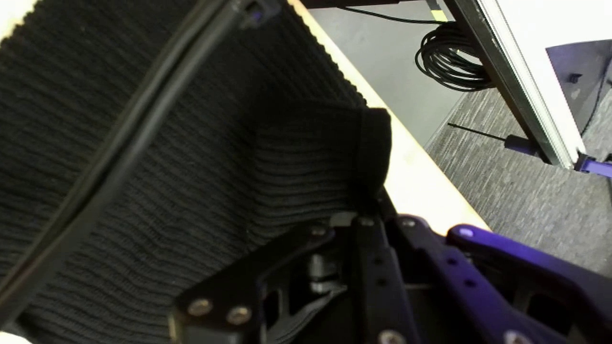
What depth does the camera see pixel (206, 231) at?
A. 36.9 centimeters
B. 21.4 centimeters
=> B. 21.4 centimeters
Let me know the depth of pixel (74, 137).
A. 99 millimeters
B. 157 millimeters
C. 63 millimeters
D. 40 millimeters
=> B. 157 millimeters
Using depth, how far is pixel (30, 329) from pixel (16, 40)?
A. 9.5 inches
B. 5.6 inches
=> B. 5.6 inches
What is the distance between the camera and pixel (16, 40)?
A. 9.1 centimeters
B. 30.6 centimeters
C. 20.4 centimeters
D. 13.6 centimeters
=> D. 13.6 centimeters
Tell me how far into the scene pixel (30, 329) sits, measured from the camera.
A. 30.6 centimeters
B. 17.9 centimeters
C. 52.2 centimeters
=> B. 17.9 centimeters
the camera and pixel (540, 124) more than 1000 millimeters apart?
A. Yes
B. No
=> B. No
